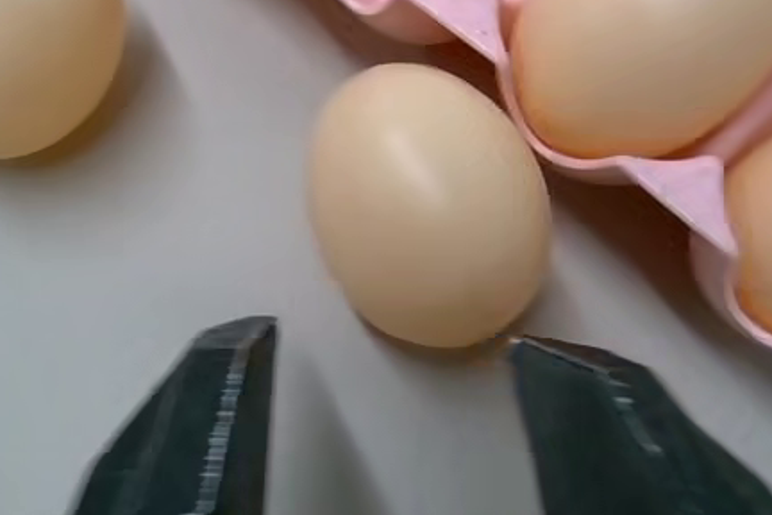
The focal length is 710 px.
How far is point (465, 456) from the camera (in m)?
0.119
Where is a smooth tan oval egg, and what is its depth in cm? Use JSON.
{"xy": [427, 204], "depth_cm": 10.0}
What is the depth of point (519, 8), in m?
0.117
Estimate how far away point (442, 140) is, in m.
0.104
